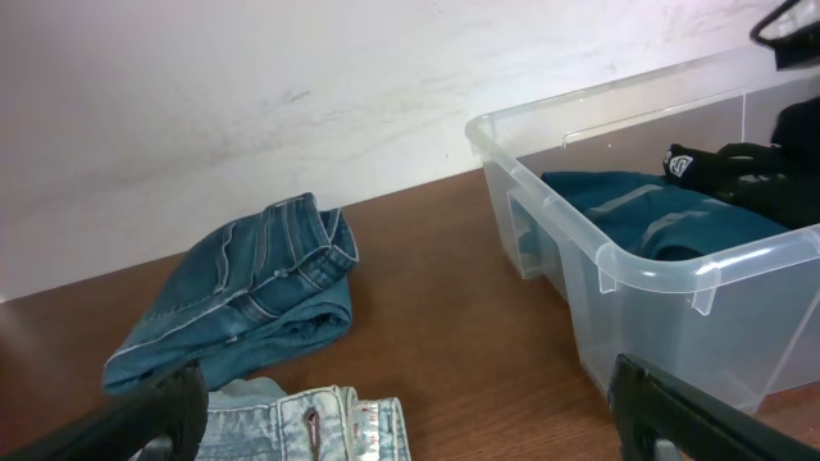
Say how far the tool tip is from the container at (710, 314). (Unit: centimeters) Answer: 15.8 centimeters
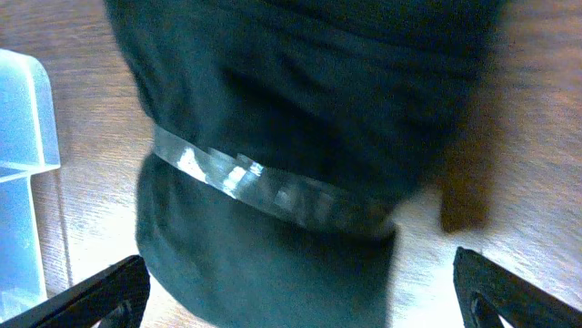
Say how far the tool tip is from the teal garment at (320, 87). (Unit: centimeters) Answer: 6.9 centimeters
